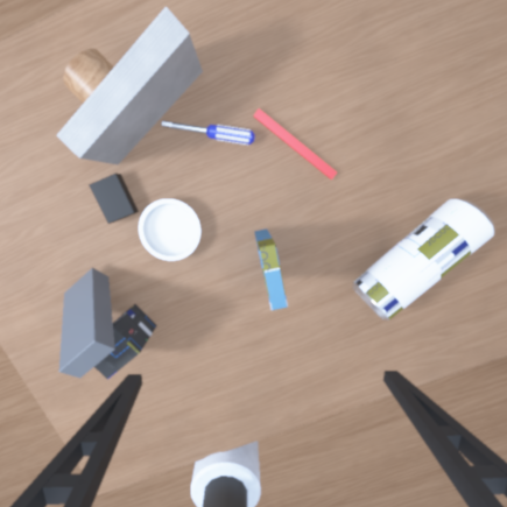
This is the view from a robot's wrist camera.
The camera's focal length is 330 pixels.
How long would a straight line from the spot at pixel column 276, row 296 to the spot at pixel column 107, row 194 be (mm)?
201 mm

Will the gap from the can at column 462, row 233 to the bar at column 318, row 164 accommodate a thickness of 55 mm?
Yep

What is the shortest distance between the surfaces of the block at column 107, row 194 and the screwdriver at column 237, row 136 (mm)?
65 mm

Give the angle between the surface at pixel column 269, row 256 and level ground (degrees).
0°

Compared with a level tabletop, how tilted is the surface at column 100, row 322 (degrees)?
90°

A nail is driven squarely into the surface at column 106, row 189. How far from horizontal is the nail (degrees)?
90°

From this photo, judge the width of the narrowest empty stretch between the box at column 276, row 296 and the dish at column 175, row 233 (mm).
57 mm

